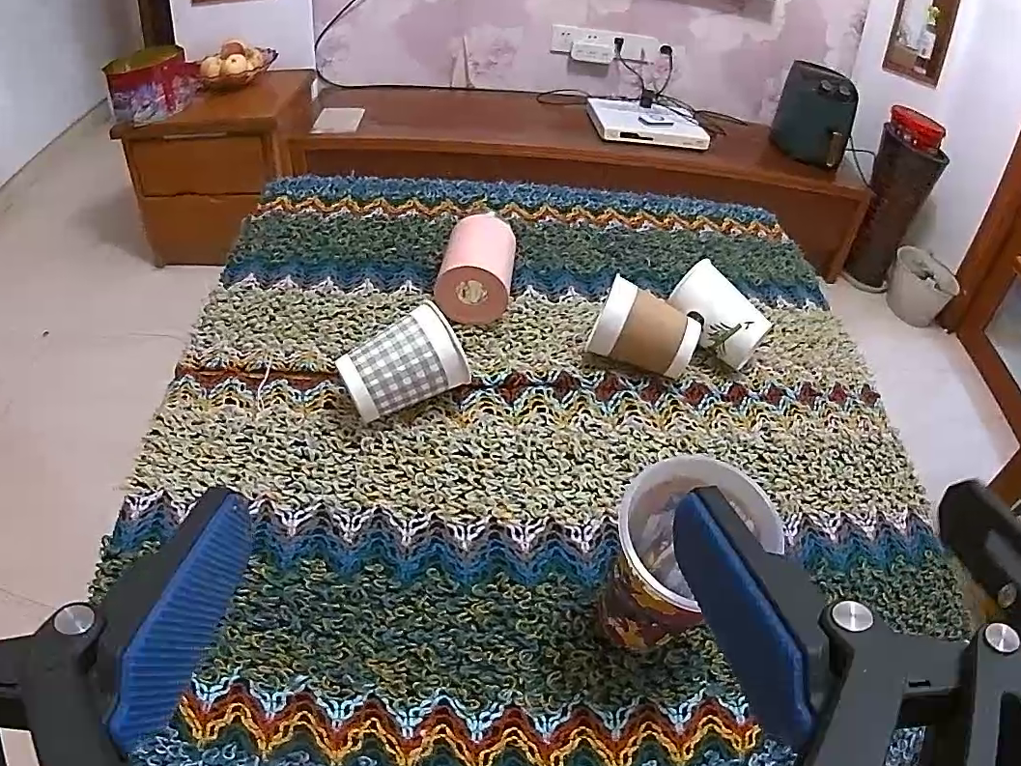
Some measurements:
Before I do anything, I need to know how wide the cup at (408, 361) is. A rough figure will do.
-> 6 centimeters
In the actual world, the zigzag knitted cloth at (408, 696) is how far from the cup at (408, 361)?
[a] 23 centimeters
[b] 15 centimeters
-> a
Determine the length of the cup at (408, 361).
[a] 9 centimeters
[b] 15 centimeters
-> a
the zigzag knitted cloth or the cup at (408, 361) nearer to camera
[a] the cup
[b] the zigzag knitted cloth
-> b
